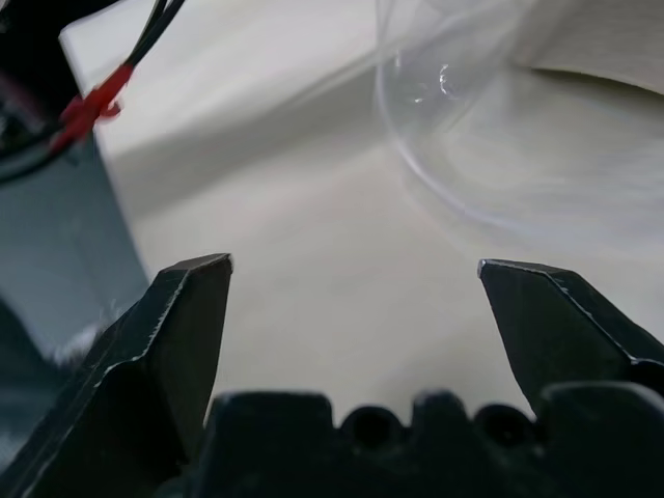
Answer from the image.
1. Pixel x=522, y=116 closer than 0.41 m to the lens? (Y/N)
Y
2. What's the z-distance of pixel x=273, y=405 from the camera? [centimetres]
Around 5.3 cm
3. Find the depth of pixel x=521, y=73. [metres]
Around 0.245 m
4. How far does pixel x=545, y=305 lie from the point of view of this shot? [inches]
Around 3.0 in
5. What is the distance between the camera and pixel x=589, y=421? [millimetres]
Around 49 mm
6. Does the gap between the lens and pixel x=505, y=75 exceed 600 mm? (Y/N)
N
